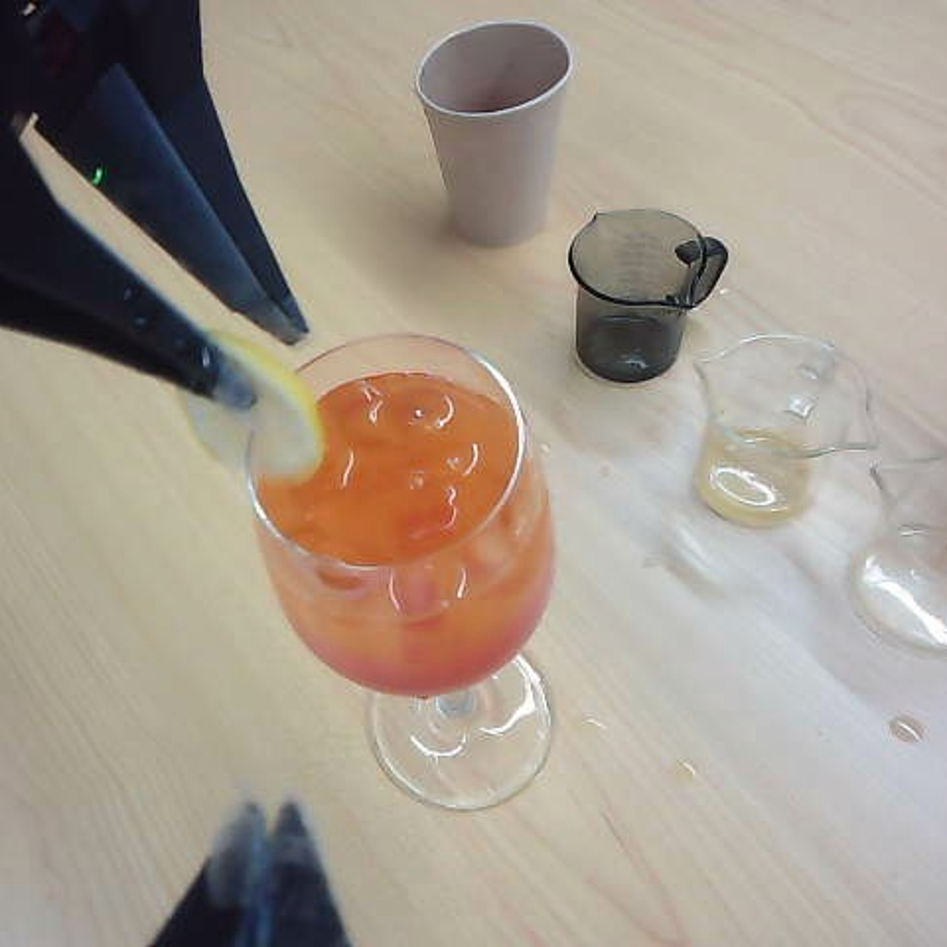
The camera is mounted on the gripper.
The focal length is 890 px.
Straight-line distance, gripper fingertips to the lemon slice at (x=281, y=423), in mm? 122 mm, roughly.
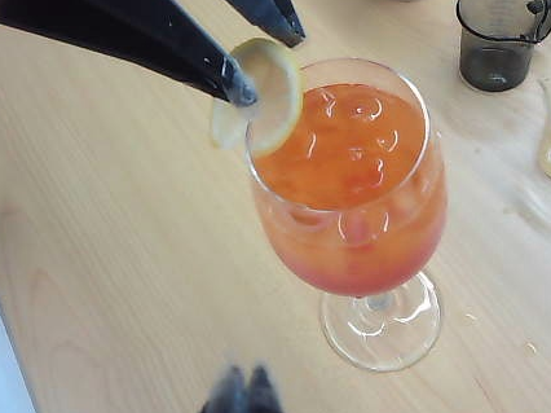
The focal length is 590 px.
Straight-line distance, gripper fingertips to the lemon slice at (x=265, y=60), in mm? 137 mm, roughly.
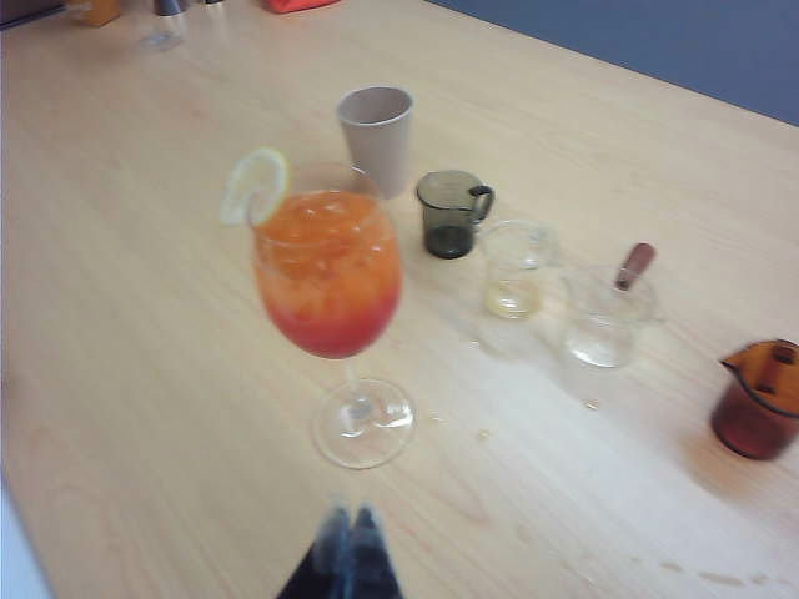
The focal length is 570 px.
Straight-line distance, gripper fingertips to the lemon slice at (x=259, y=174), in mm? 222 mm, roughly.
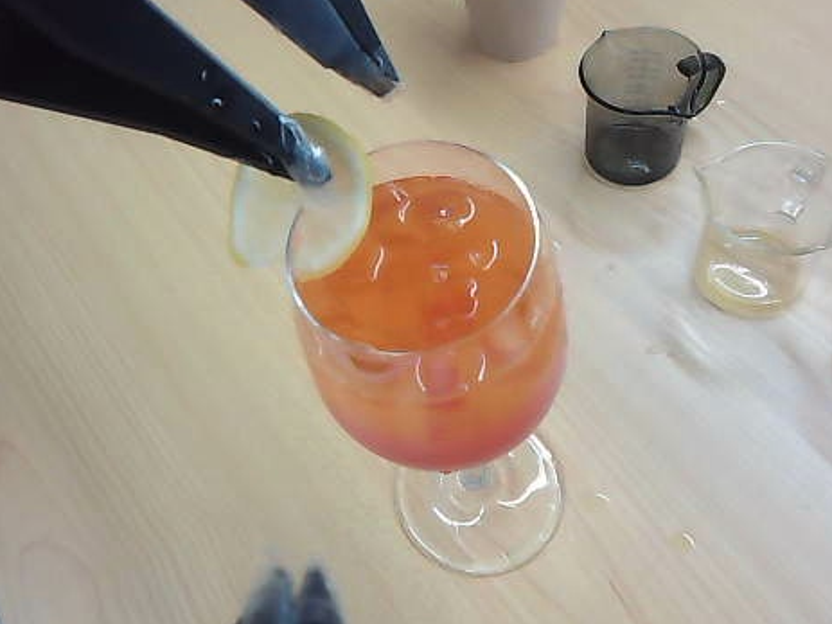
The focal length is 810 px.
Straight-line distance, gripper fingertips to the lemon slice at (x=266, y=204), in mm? 130 mm, roughly.
